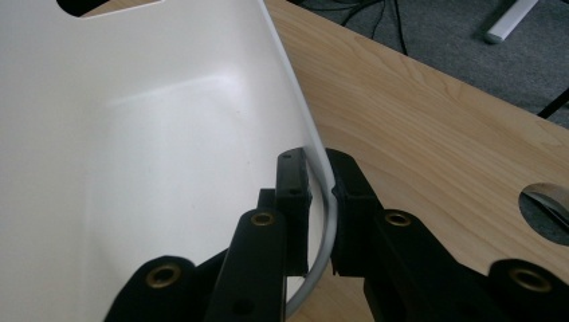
What's the 3D distance point <282, 242> to point <267, 172> (m)? Round it. Point <267, 172> lies at a distance from point <282, 242> of about 0.16 meters.
Checking: how far is point <473, 75> from my camera right now (m)? Round it. Along the camera's viewing axis, point <473, 75> is 1.09 meters out.
At what distance from the camera does point <282, 242> appear (m)? Round it. Point <282, 242> lies at roughly 0.06 meters from the camera.
For the log: distance between point <215, 48> and point <541, 173> (m)? Round it. The distance separating point <215, 48> and point <541, 173> is roughly 0.29 meters.
I'd like the distance from the camera to point <541, 173>. Answer in m. Round it. Looking through the camera, point <541, 173> is about 0.23 meters away.
Looking at this photo, what's the depth of point <95, 297> (m)? Round it. The scene depth at point <95, 297> is 0.20 meters.
Say the depth of point <210, 105>. Answer in m. Round it. Seen from the camera, point <210, 105> lies at a depth of 0.27 meters.
Depth to point <215, 48>, please. Answer in m. Round it. The camera is separated from point <215, 48> by 0.26 meters.
